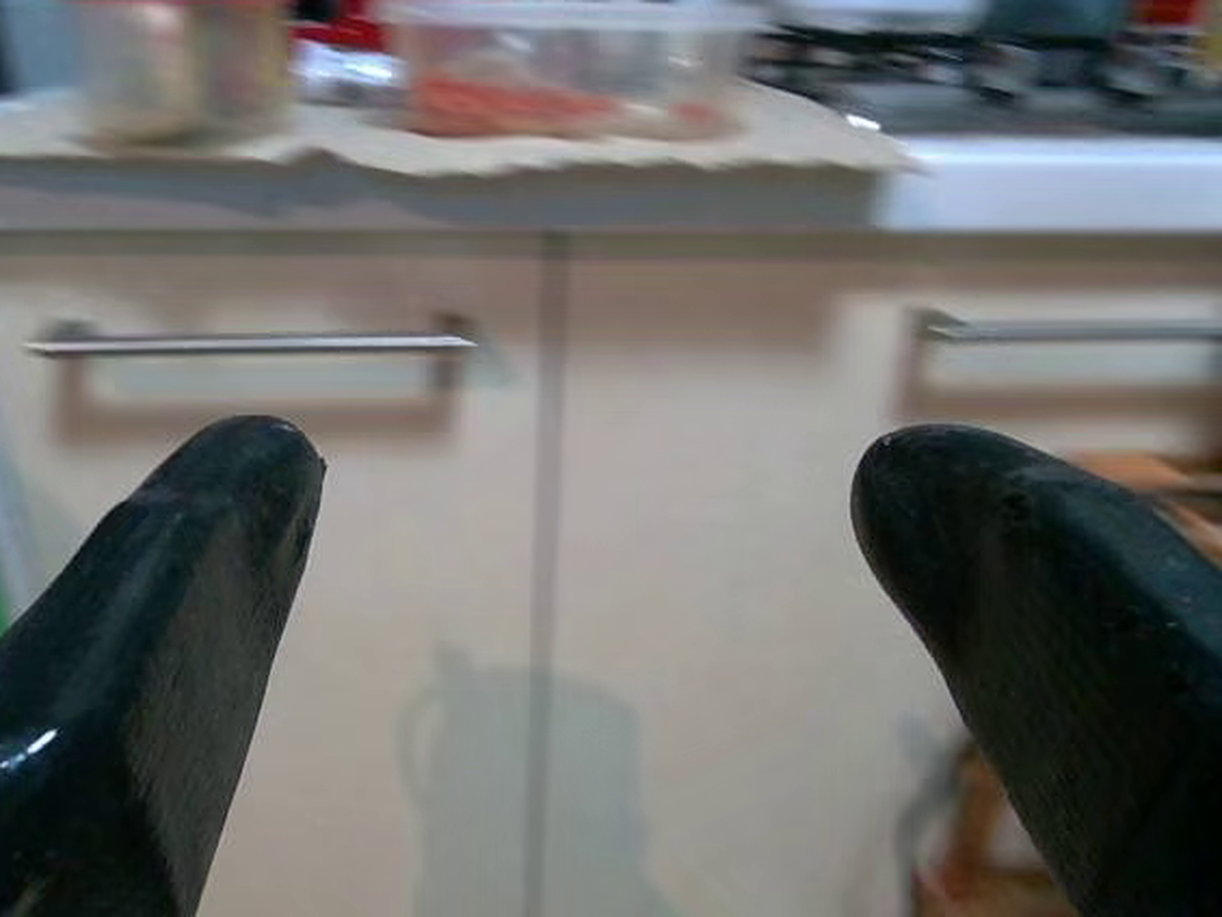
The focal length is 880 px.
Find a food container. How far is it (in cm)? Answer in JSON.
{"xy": [187, 50], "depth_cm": 34.3}
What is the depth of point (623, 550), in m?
0.505
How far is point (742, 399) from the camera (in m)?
0.469
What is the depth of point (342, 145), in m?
0.377
